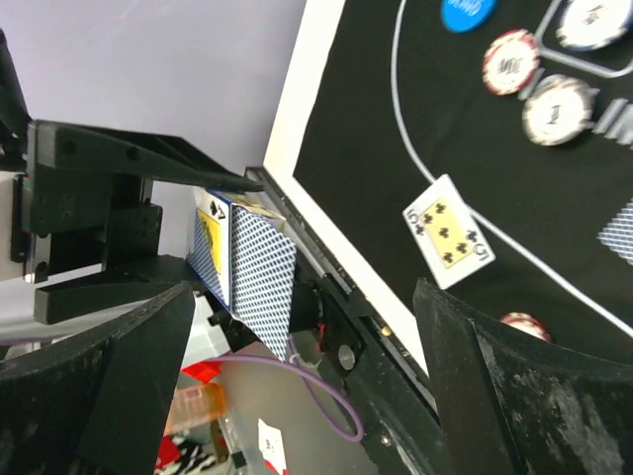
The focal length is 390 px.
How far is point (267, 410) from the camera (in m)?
0.68
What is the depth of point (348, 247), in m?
0.47
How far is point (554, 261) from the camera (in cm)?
27.5
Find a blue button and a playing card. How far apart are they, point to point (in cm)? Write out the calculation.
Blue button: at (462, 15), depth ≈ 31.7 cm
Playing card: at (456, 249), depth ≈ 34.2 cm
Offset across the image ≈ 19.4 cm
Depth offset = 34.2 - 31.7 = 2.5 cm
Total distance = √(offset across the image² + depth offset²) = √(19.4² + 2.5²) = 19.6 cm
